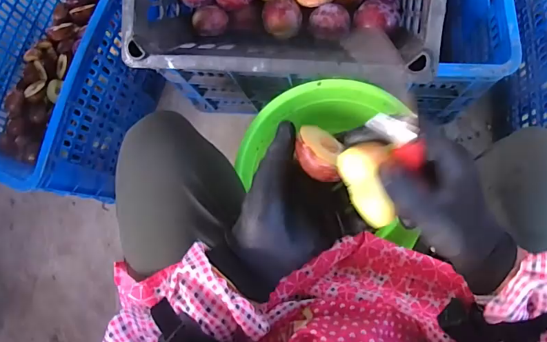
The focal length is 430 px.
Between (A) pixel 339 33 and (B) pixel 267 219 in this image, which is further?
(A) pixel 339 33

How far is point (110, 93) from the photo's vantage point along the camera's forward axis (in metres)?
0.695

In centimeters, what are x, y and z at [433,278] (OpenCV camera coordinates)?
(16.6, 11.4, 41.2)

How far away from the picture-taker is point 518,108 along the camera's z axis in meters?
0.659

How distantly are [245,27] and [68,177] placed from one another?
1.200ft

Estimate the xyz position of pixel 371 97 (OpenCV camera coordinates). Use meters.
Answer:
(0.132, -0.102, 0.566)

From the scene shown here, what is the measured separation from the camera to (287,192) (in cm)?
36.6

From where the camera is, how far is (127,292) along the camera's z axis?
440mm

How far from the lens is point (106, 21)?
0.600 meters

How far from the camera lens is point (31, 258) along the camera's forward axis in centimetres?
84.7

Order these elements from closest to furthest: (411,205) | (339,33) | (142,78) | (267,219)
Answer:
1. (411,205)
2. (267,219)
3. (339,33)
4. (142,78)

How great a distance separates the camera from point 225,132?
87.1cm

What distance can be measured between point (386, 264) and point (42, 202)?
2.572 ft

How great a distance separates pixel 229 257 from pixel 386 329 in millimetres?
155

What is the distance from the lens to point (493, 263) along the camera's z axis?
280 mm

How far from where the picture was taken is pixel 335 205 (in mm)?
389

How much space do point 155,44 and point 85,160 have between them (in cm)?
30.3

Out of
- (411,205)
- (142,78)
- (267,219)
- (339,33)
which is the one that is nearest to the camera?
(411,205)

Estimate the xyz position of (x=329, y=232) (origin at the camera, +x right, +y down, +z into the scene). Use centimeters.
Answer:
(5.1, 5.7, 38.4)

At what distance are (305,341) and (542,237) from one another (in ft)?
0.879

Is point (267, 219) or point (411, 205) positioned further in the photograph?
point (267, 219)

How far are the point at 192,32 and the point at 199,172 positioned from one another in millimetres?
222
